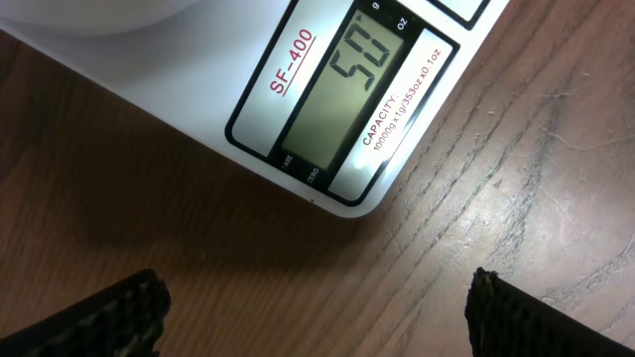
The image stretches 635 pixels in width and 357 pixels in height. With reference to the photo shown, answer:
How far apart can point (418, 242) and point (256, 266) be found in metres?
0.074

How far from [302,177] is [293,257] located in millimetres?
45

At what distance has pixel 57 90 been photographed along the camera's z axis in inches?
5.30

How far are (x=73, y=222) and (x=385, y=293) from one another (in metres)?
0.147

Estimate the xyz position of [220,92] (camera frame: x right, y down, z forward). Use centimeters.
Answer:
(-3.4, -3.0, 11.1)

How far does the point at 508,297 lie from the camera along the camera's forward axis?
8.1 centimetres

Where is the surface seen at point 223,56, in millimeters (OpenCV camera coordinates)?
(-32, -41, 108)

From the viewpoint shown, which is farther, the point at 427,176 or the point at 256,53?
the point at 427,176

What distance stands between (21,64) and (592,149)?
0.240 metres

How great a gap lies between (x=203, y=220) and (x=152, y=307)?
0.055 m

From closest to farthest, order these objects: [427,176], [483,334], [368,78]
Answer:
[483,334]
[368,78]
[427,176]

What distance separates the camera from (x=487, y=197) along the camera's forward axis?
0.138m

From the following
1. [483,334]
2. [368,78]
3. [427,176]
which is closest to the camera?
[483,334]

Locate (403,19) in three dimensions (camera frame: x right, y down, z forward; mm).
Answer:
(28, -54, 108)

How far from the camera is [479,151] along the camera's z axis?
134 mm

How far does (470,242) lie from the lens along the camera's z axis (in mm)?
142

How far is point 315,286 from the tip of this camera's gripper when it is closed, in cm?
5.5

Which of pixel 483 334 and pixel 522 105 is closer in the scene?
pixel 483 334

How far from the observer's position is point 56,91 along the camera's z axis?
135 millimetres

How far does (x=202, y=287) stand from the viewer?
0.150 m

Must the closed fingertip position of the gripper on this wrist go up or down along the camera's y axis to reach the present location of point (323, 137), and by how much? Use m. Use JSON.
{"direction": "up", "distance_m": 0.049}

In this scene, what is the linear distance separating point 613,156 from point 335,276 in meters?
0.127

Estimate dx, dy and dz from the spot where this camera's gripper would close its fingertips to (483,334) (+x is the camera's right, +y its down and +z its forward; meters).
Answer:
(0.048, 0.011, -0.004)

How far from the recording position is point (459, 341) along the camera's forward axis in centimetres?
15.1

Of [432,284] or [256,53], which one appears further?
[432,284]

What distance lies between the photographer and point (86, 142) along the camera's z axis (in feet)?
0.455

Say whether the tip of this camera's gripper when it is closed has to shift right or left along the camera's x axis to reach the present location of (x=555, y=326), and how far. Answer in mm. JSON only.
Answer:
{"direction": "right", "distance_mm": 49}
